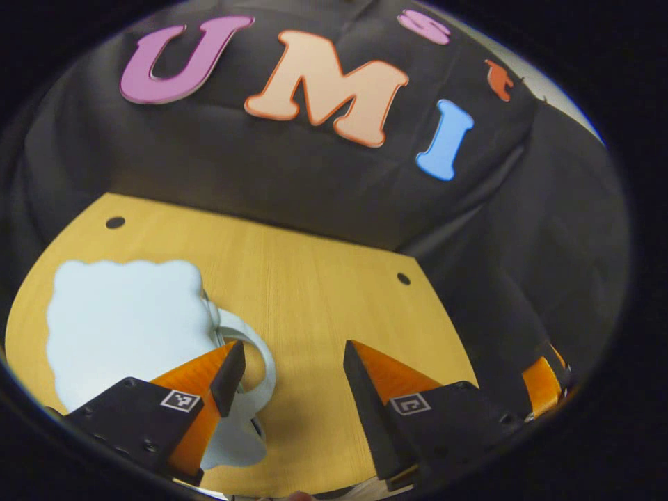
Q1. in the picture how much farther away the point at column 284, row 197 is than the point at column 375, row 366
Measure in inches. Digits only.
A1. 16.9

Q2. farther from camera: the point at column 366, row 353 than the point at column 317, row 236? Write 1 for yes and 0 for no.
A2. 0

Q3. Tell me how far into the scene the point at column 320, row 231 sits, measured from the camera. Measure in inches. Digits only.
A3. 25.2

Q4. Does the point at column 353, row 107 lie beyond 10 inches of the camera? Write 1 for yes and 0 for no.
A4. 1

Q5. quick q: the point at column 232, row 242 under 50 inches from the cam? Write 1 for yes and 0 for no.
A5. 1

